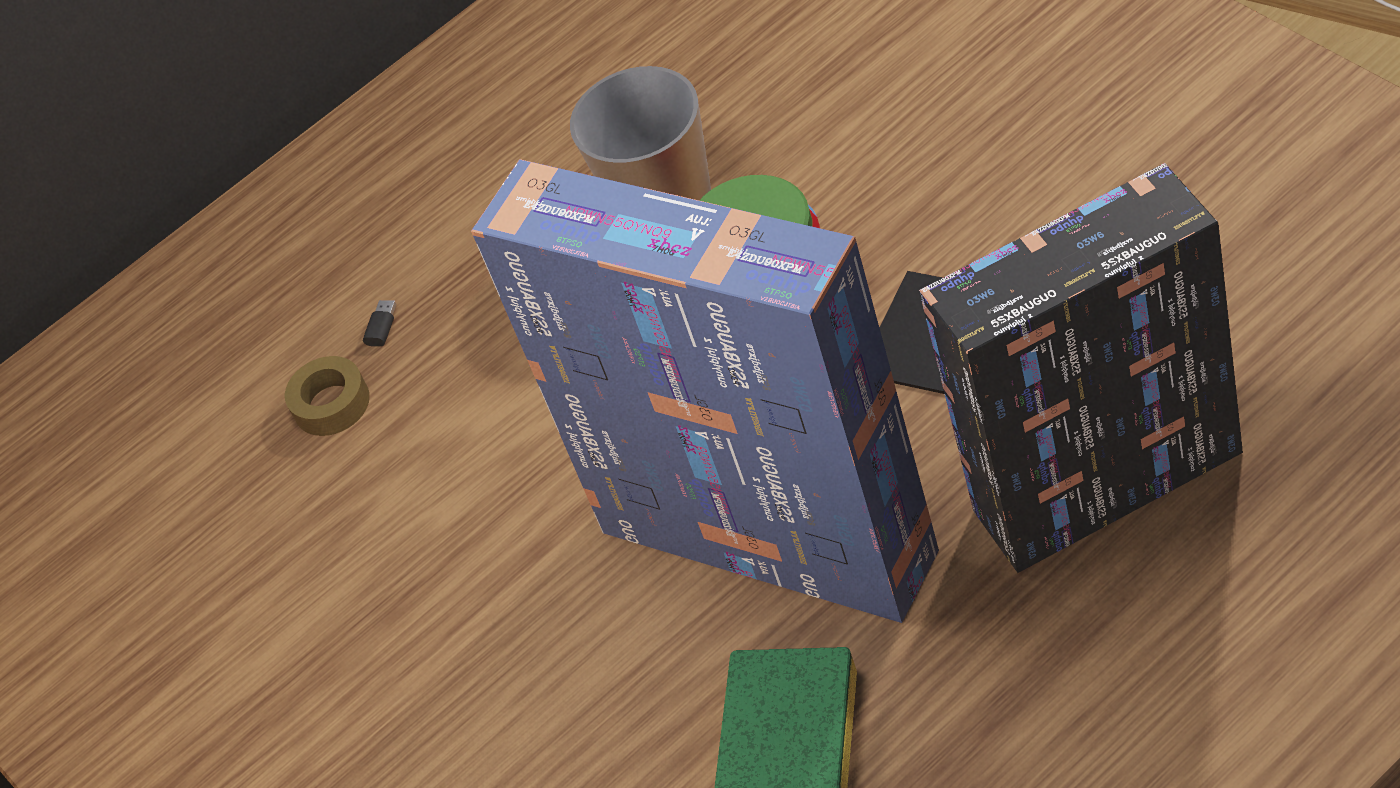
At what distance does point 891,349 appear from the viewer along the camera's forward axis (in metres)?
1.71

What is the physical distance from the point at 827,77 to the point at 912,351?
0.892ft

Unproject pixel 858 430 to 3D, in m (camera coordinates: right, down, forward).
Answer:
(0.088, 0.020, 1.445)

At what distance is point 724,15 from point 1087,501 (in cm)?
55.9

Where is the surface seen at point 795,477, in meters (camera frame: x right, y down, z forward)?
(0.055, 0.048, 1.494)

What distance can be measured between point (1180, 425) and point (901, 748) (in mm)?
253

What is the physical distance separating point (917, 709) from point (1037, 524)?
0.430ft

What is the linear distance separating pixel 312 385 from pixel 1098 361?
58.5cm

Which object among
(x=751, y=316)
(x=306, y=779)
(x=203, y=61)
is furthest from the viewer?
(x=203, y=61)

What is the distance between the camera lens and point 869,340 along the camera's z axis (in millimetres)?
1429

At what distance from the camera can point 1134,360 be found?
1.49m

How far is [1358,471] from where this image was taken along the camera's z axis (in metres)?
1.57

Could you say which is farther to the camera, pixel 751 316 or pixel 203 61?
pixel 203 61

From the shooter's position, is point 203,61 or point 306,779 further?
point 203,61

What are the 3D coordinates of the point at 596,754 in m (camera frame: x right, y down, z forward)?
(-0.062, 0.216, 1.566)

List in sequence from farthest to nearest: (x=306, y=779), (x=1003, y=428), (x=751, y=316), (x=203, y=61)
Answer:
(x=203, y=61) → (x=306, y=779) → (x=1003, y=428) → (x=751, y=316)

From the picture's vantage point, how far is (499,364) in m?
1.78

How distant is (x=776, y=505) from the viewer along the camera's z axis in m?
1.53

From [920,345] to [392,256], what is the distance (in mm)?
403

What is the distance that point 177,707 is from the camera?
1658 millimetres

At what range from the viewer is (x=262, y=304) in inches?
73.38

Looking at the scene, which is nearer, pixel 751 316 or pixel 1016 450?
pixel 751 316

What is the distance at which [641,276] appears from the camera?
1.40 metres
